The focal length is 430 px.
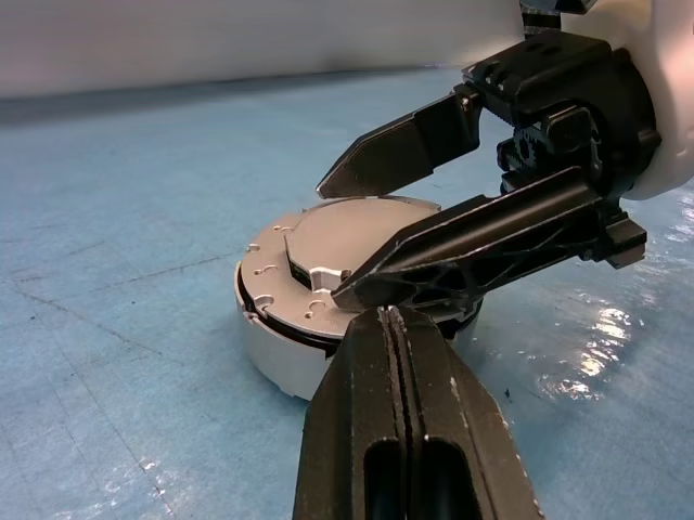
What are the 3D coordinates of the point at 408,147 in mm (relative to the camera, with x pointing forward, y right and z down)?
(168, 23, -46)

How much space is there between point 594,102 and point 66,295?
0.223 m

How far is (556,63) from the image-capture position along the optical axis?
0.380 feet

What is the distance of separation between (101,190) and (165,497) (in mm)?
239

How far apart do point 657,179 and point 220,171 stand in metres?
0.287

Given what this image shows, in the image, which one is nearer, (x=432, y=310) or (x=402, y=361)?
(x=402, y=361)

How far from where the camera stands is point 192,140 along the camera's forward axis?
38.9 centimetres

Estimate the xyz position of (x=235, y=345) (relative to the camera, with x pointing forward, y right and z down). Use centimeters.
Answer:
(17.6, -4.7, 3.3)

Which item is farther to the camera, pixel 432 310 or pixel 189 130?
pixel 189 130

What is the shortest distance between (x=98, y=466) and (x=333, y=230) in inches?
4.21

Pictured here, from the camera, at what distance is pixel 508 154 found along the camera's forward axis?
0.542 feet

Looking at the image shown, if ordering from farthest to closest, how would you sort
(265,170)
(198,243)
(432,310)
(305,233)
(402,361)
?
(265,170)
(198,243)
(305,233)
(432,310)
(402,361)

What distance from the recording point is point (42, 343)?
0.558ft

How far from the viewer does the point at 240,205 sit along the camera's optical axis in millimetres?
286

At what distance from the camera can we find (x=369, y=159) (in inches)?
6.64

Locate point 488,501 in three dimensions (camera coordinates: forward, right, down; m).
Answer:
(0.053, 0.017, 0.029)

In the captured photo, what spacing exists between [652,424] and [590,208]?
0.310ft

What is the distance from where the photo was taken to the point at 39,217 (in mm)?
255

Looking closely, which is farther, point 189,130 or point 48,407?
point 189,130

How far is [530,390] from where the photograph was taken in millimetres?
164

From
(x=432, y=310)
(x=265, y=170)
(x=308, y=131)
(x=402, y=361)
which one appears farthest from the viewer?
(x=308, y=131)

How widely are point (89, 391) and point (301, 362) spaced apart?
3.27 inches

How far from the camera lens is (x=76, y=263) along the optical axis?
0.218m
